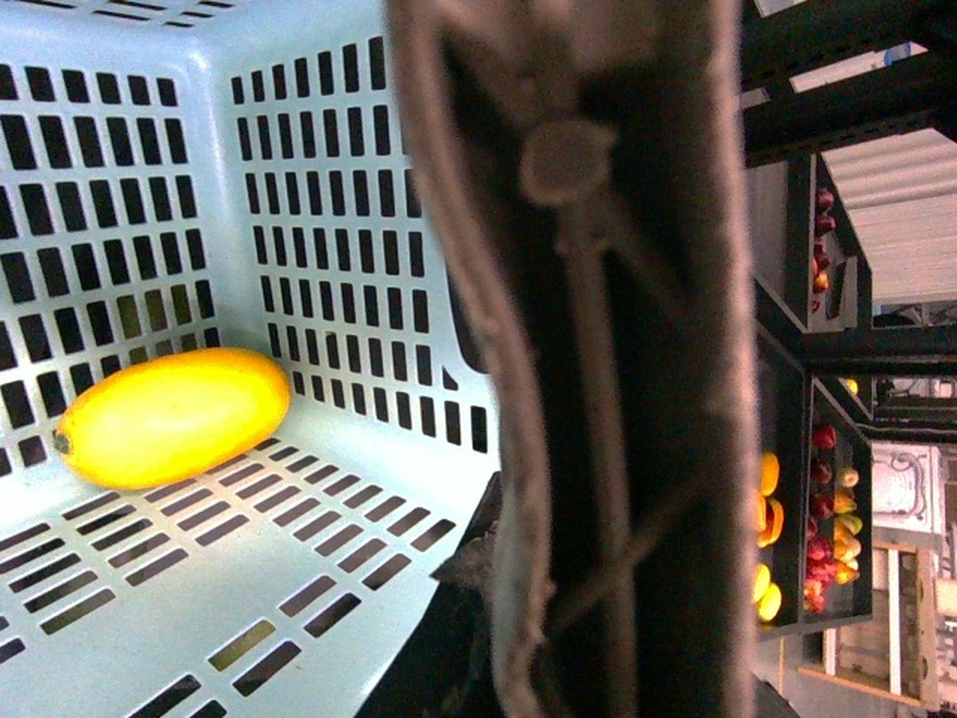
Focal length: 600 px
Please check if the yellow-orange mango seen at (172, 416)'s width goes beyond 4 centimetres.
yes
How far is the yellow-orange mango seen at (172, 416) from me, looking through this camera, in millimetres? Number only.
273
